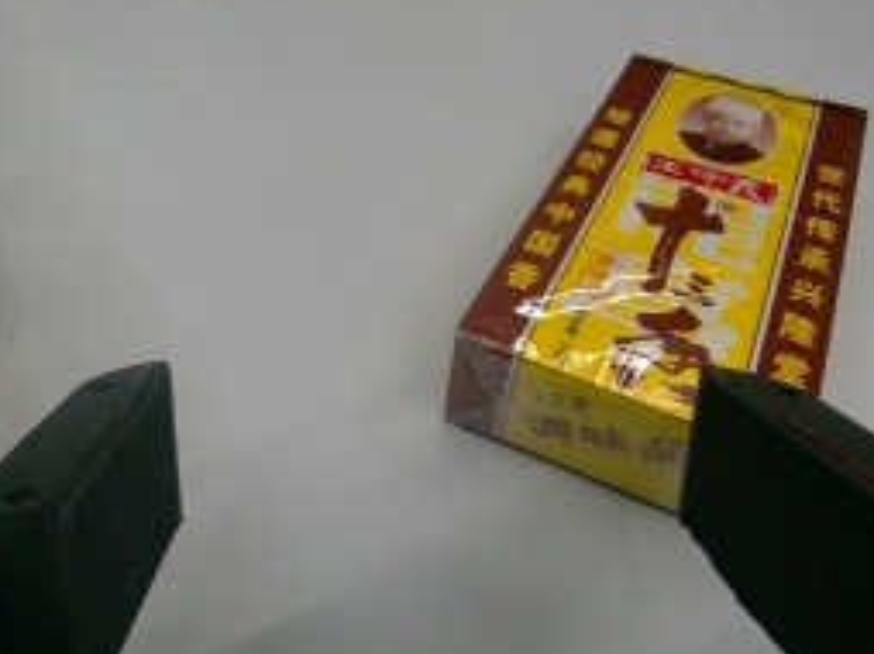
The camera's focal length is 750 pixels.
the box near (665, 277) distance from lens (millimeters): 140
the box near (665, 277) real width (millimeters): 58
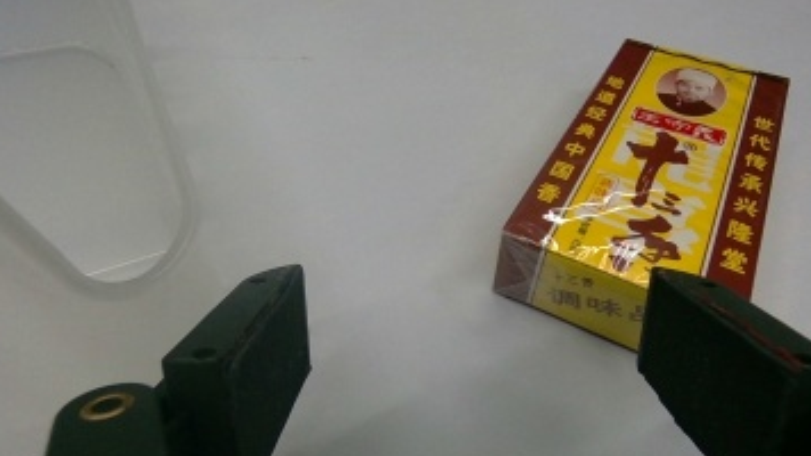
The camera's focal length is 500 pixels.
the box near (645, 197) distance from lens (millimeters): 133
